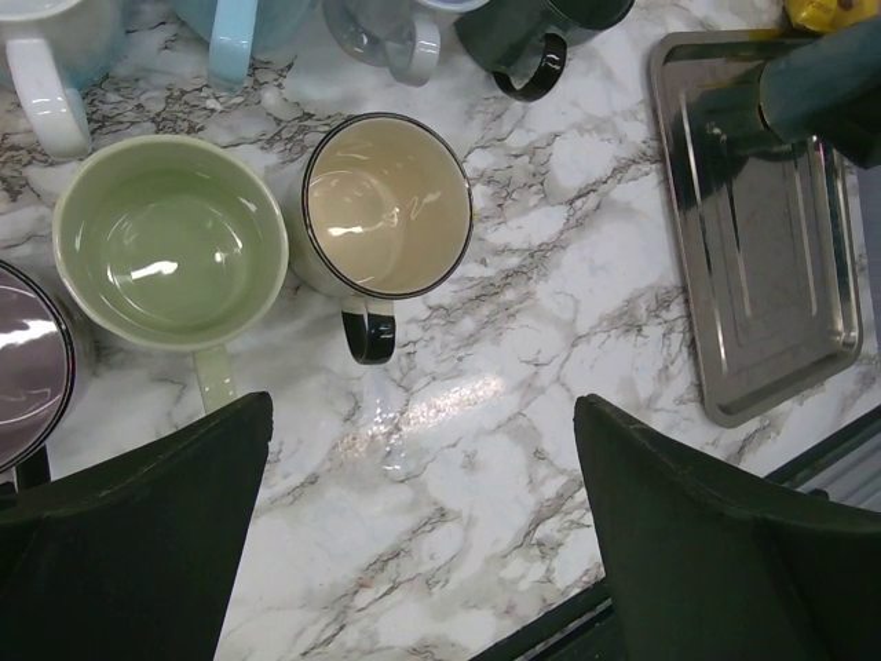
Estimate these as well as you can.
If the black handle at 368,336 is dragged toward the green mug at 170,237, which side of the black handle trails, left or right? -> Right.
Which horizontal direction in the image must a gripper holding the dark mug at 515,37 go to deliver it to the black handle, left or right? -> Left.
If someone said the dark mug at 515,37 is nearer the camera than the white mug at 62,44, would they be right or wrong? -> Wrong.
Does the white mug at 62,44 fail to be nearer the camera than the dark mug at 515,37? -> No.
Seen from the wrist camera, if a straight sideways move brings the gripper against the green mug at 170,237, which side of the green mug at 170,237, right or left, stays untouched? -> Left.
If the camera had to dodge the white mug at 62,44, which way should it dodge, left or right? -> Right.
